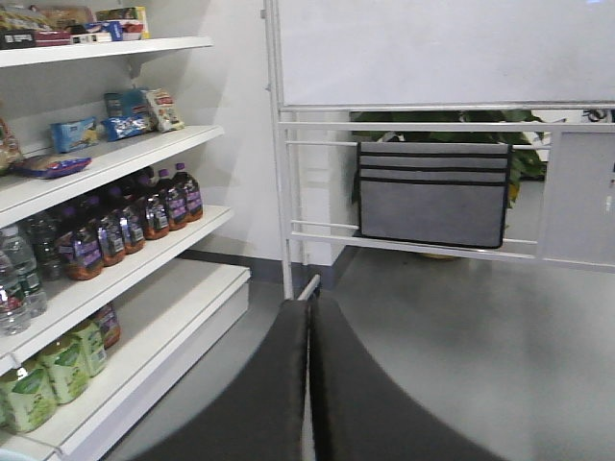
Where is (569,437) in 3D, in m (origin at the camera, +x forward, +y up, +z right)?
(1.218, -0.560, 0.675)

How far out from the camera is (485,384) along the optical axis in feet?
4.643

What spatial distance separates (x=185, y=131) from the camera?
161.4 cm

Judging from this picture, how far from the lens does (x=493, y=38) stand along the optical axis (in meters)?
1.130

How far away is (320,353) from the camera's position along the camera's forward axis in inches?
3.61

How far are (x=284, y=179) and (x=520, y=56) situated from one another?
0.717 m

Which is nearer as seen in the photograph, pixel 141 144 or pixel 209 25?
pixel 141 144

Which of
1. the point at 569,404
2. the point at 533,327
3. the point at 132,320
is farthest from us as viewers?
the point at 533,327

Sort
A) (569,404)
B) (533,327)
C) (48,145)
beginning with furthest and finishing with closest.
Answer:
1. (533,327)
2. (48,145)
3. (569,404)

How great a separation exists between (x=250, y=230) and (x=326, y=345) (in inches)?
76.70

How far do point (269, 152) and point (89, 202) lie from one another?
0.715 metres

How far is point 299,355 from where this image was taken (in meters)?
0.089

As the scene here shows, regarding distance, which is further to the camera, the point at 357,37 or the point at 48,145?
the point at 48,145

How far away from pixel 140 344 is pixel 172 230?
36.9cm

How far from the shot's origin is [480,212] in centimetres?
128.3

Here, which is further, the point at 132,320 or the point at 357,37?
the point at 132,320

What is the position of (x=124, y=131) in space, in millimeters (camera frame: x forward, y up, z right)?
(1565, 285, -589)

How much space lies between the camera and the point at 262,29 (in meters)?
1.675

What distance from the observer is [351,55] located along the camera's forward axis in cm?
126.2

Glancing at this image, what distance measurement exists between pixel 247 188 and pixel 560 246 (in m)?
1.160

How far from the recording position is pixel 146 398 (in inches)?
54.05

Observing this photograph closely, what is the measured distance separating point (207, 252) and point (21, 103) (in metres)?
0.998

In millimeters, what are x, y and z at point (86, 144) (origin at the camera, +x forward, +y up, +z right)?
(1480, 228, -674)
